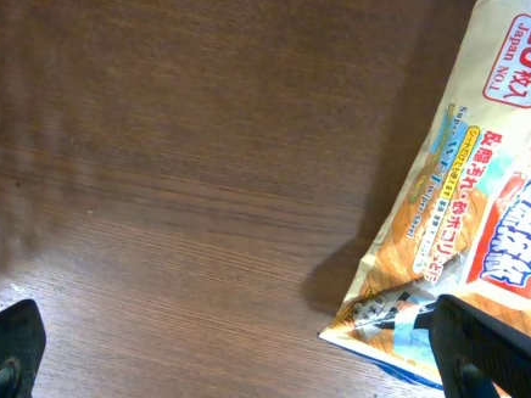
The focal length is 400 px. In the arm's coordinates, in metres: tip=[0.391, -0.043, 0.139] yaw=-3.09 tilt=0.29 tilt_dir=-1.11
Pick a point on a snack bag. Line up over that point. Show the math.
Snack bag: pixel (508, 203)
Where the gripper would land: (267, 191)
Offset right in the picture ≈ 0.117 m
Offset up in the picture ≈ 0.005 m (measured parallel to the ground, though from here the point appears below the landing spot)
Picture right, in the arm's axes = (cos(yaw), sin(yaw)) = (cos(-3.09), sin(-3.09)) = (-0.999, -0.052)
Picture up, in the arm's axes = (-sin(yaw), cos(yaw)) = (0.052, -0.999)
Move = offset right * picture right + offset up * picture up = 0.117 * (-0.999, -0.052) + 0.005 * (0.052, -0.999) = (-0.117, -0.011) m
New position = tip + move = (0.391, -0.043) + (-0.117, -0.011) = (0.274, -0.054) m
Length of the move = sqrt((-0.117)^2 + (-0.011)^2) = 0.118 m
Lined up already (within 0.02 m)? 0.118 >= 0.02, so no
